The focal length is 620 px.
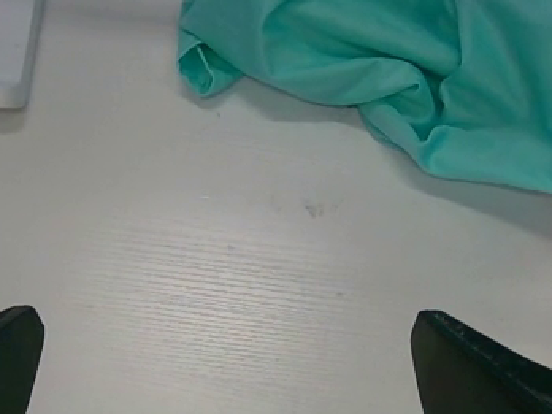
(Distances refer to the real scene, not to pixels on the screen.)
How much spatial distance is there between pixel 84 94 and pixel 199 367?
222 millimetres

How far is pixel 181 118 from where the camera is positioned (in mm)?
450

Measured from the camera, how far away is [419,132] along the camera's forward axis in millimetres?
425

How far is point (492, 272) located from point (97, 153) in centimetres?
27.9

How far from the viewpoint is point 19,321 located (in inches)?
5.38

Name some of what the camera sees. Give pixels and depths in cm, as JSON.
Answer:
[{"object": "mint garment", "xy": [490, 19], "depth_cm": 40.1}]

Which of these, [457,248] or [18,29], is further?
[18,29]

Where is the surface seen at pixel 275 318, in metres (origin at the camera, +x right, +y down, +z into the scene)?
(-0.001, 0.070, 0.384)

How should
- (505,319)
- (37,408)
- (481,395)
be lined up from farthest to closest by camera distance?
(505,319)
(37,408)
(481,395)

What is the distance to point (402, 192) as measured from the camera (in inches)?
16.83

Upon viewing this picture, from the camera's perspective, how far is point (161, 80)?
465 millimetres

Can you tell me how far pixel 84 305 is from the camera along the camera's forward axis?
38.4 centimetres

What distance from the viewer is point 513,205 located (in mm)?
425

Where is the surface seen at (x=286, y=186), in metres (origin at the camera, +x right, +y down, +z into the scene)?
(0.007, -0.013, 0.427)

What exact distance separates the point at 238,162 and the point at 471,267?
6.71 inches

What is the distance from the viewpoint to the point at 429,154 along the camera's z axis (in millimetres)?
415

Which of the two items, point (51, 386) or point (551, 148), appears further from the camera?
point (551, 148)

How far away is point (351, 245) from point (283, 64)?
130mm
